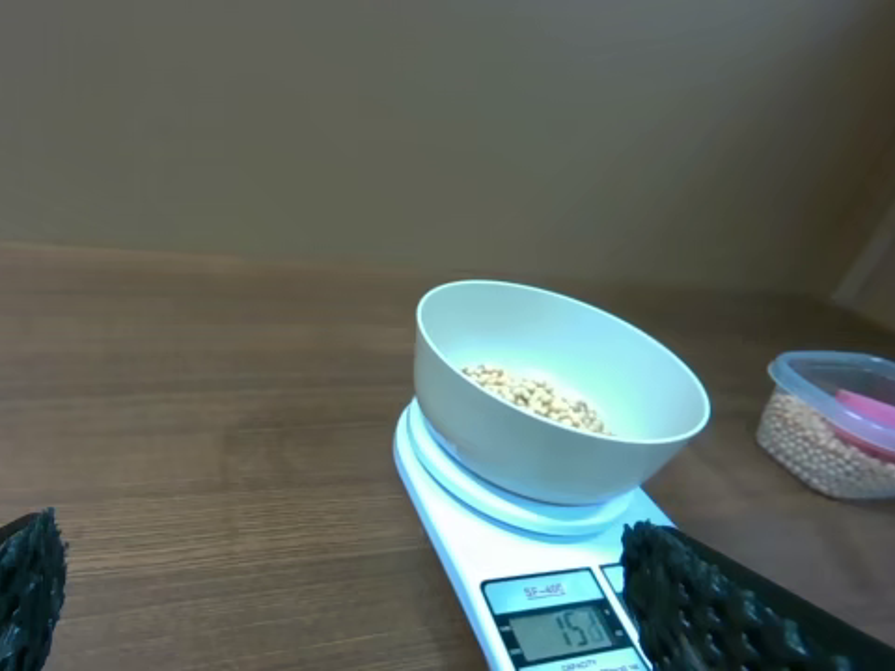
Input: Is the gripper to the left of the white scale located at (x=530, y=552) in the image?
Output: yep
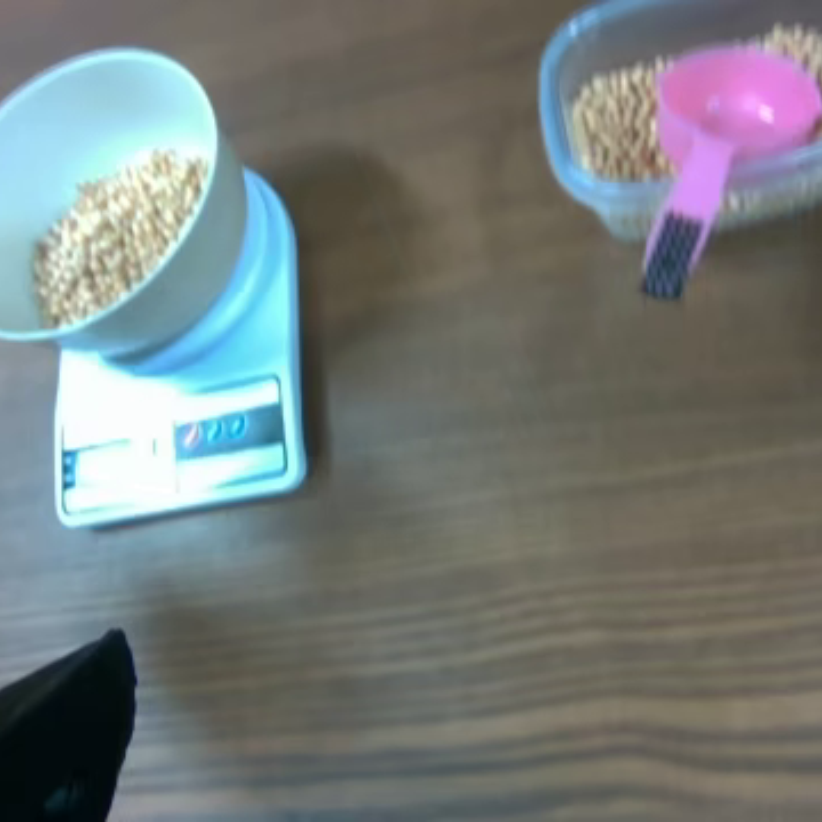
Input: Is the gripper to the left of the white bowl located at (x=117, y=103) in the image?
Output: nope
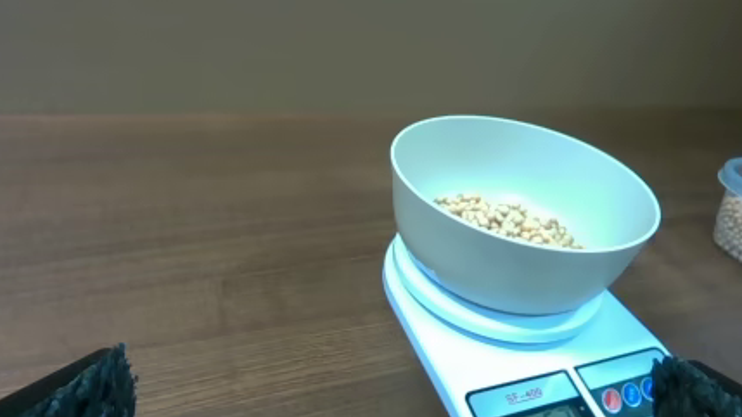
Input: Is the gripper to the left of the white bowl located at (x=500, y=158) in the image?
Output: yep
